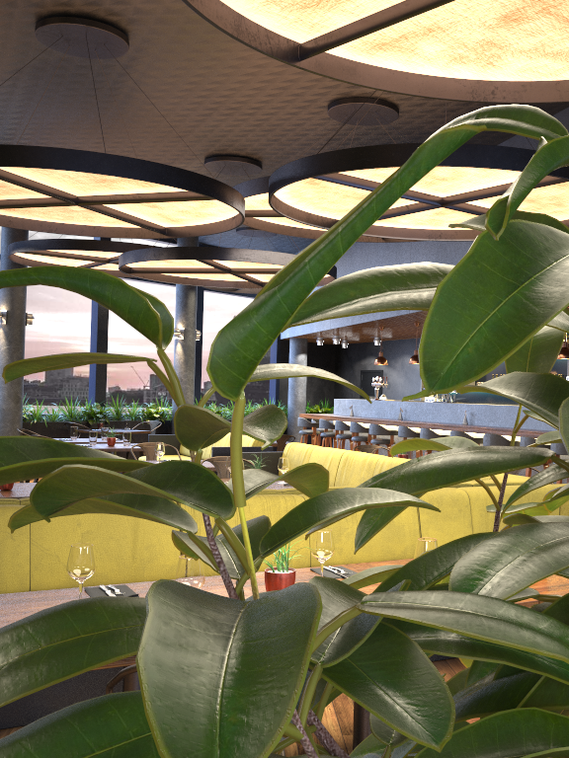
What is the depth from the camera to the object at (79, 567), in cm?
299.2
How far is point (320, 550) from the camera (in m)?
3.405
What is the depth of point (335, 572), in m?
3.607
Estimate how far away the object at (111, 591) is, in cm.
315.5
